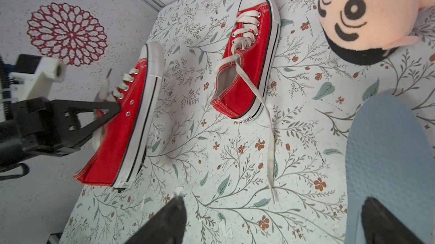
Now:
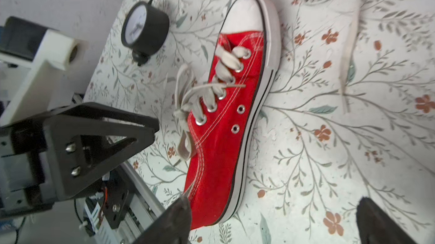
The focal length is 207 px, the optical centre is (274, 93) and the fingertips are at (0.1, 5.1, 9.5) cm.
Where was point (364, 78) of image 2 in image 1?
[283, 172]
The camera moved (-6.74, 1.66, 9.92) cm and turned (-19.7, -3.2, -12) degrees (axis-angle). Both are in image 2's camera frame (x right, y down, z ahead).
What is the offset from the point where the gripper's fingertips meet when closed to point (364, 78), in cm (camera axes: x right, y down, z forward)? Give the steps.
Same point in image 1: (283, 172)
Lens distortion: small
Corrected for the turn = (283, 172) rotated by (19.7, 3.2, 12) degrees = (285, 99)
Disparity in x = 285 - 364 = -79 px
Pixels from centre = 285 - 274 = 11 px
Depth = (focal length × move right - pixels from centre × move ahead) / disparity = (207 × (-6.74) - 11 × 9.92) / (-79) = (-1395.18 - 109.12) / (-79) = -1504.3 / (-79) = 19.0 cm
Right of the camera = (x - centre x) × depth / focal length = (364 - 274) × 19.0 / 207 = 8.3 cm
Down from the camera = (y - centre y) × depth / focal length = (78 - 93) × 19.0 / 207 = -1.4 cm
From the fingertips = (right, down, depth) - fingertips = (8.3, -1.4, 19.0) - (0.1, 5.1, 9.5) = (8.2, -6.5, 9.5) cm
Would closing now pinch that exact spot? no
